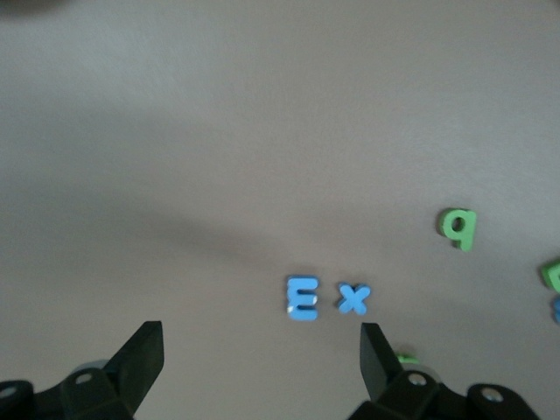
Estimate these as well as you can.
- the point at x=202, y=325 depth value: 28.8 cm
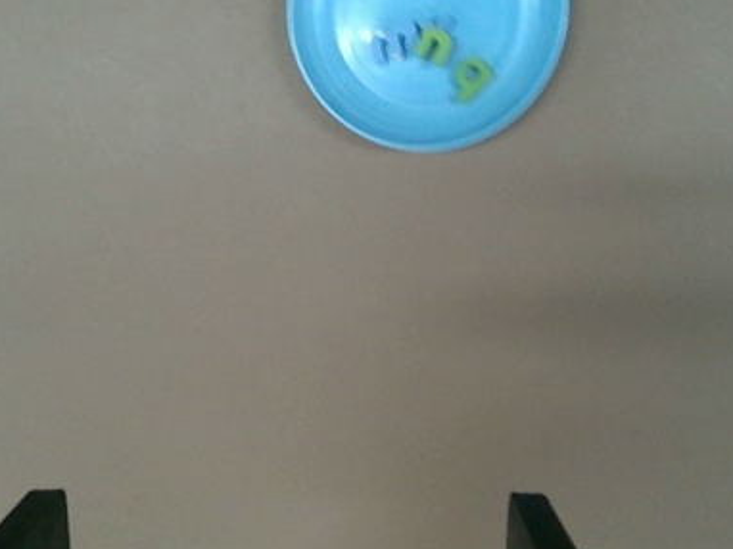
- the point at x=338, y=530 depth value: 64.3 cm
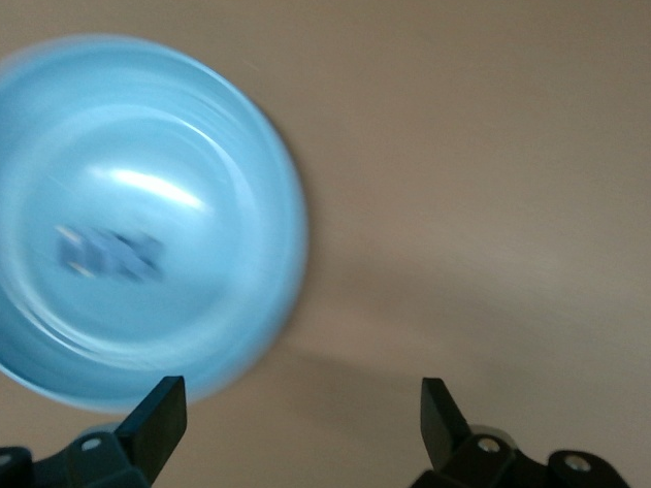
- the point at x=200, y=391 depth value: 24.2 cm
